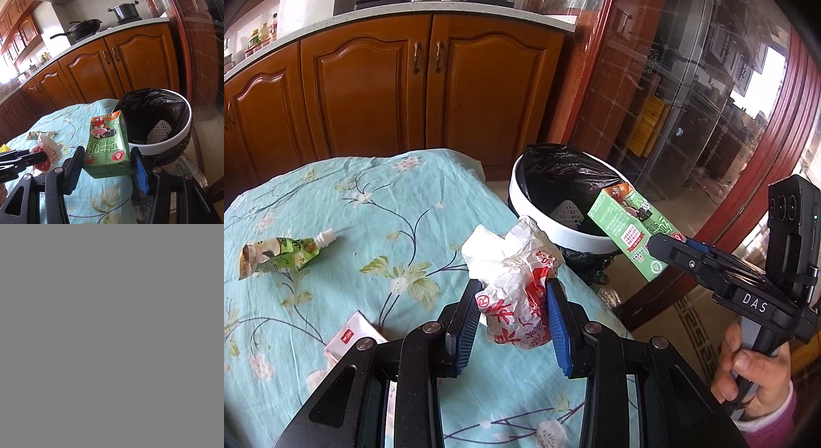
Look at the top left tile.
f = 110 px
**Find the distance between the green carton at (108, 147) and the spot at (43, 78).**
47.4 inches

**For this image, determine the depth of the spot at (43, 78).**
39.1 inches

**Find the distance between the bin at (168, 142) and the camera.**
6.6 inches

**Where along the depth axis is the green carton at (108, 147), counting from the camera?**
4.5 inches

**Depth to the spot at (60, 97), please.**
43.7 inches

